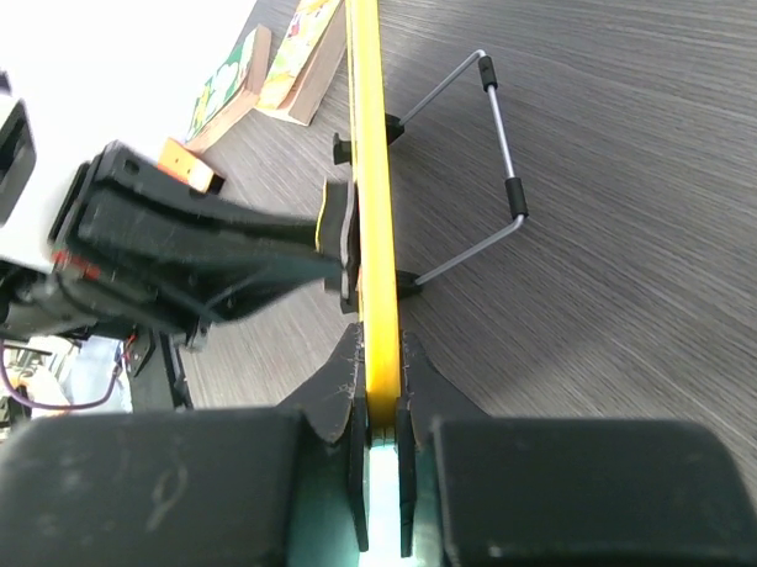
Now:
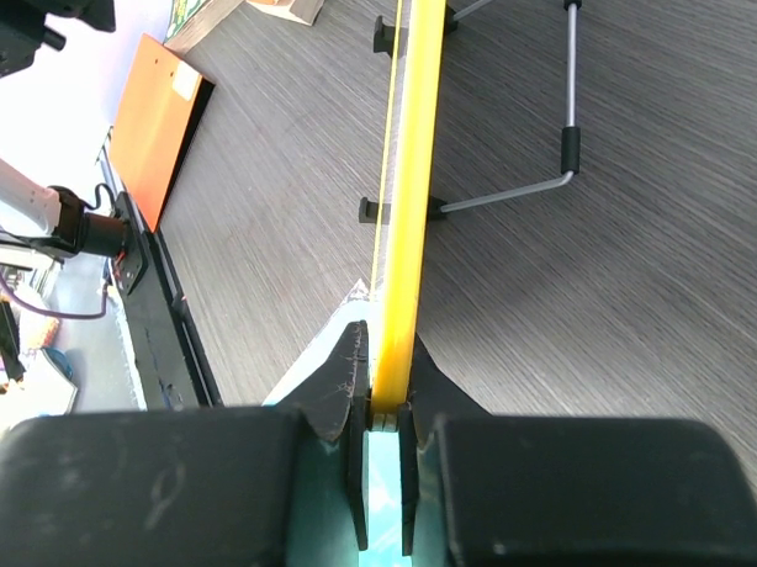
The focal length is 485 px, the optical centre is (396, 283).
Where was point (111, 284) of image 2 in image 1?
[121, 366]
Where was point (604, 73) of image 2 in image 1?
[554, 158]
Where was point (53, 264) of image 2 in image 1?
[72, 348]
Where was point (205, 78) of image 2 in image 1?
[216, 173]
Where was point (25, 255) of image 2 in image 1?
[48, 340]
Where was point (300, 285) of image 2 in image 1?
[289, 363]
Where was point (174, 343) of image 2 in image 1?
hidden
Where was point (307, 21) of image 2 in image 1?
[304, 122]
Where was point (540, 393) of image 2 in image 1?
hidden
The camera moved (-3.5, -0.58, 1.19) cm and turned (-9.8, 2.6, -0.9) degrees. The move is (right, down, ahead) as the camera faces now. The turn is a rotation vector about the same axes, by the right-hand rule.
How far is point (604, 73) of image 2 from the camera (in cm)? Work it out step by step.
Same point in image 1: (554, 158)
Lens distortion: small
Without the rotation = (554, 158) rotated by (9.8, -2.6, 0.9) degrees = (541, 70)
Disparity in x = 541 - 604 = -63 px
Pixels from centre = 541 - 396 = 145 px
Depth = (focal length * move right - pixels from centre * move ahead) / disparity = (485 * (-3.5) - 145 * 1.19) / (-63) = (-1697.5 - 172.55) / (-63) = -1870.05 / (-63) = 29.7 cm
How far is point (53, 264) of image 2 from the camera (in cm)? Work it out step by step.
Same point in image 1: (72, 348)
Lens distortion: small
Without the rotation = (72, 348) rotated by (9.8, -2.6, 0.9) degrees = (41, 260)
Disparity in x = 41 - 53 = -12 px
Pixels from centre = 41 - 396 = -355 px
Depth = (focal length * move right - pixels from centre * move ahead) / disparity = (485 * (-3.5) - (-355) * 1.19) / (-12) = (-1697.5 - (-422.45)) / (-12) = -1275.05 / (-12) = 106.3 cm
